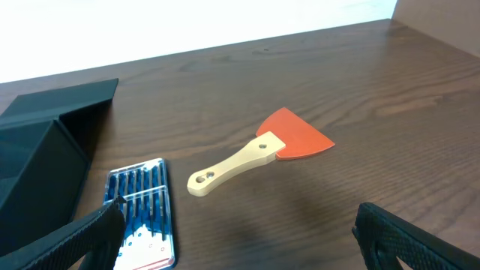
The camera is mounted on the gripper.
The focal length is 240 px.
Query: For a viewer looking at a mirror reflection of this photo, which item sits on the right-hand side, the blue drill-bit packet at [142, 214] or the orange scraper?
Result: The blue drill-bit packet
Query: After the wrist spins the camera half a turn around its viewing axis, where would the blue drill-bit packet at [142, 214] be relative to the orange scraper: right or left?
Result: Right
